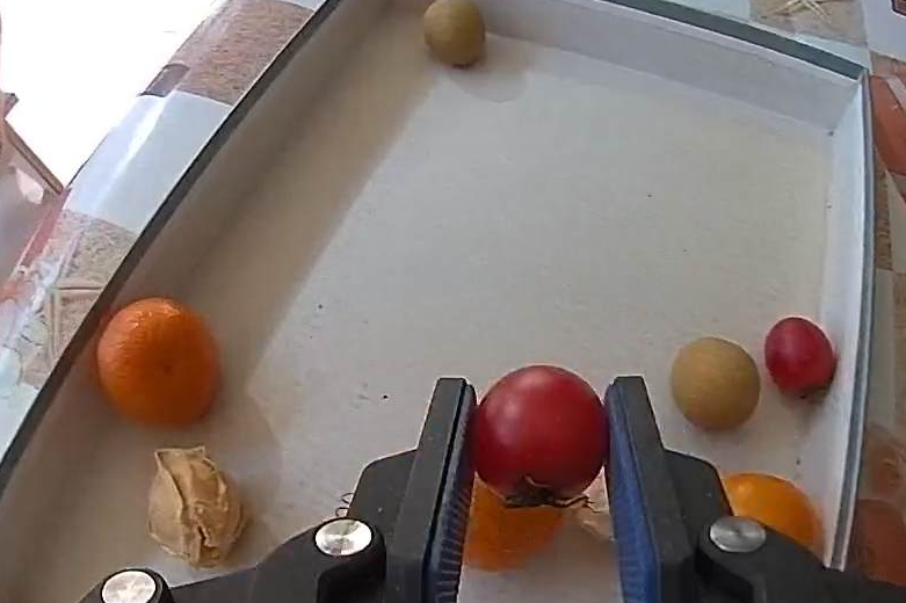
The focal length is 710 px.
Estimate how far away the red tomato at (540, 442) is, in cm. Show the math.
Actual size ≈ 2.2 cm
Opposite edges: (539, 496), (542, 364)
Size in the image = √((542 - 539)² + (496 - 364)²) = 132 px
Depth = focal length · actual size / size in the image = 710 · 2.2 / 132 = 11.8 cm
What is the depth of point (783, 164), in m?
0.264
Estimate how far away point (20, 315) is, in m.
0.197
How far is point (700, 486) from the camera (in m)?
0.094
